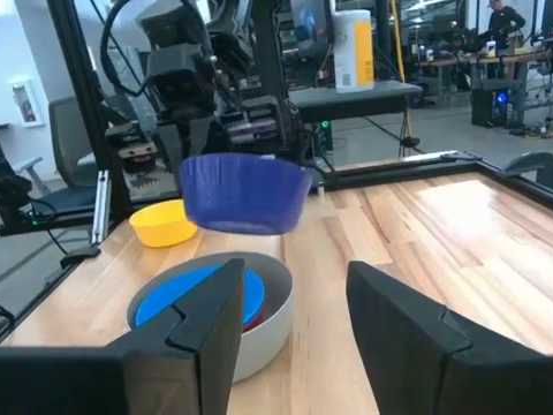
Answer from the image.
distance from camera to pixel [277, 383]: 31.3cm.
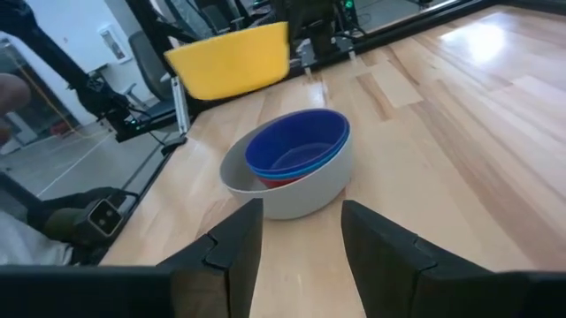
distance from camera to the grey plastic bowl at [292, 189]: 26.5cm.
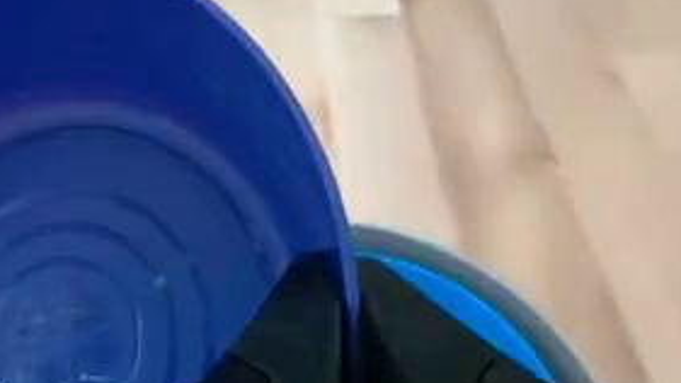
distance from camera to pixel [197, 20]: 11.1cm.
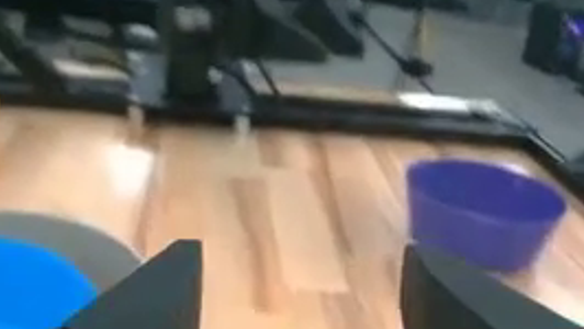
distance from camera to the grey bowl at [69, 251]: 37.8cm.
